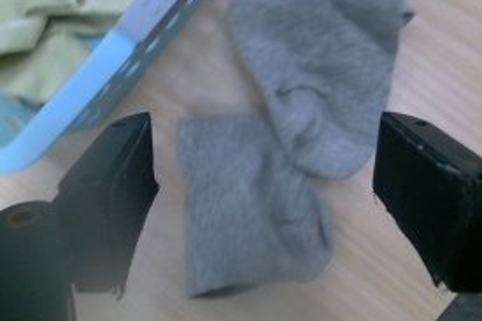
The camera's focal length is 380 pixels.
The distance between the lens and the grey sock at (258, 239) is 18.3 centimeters.
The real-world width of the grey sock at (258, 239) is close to 6.6 centimeters.
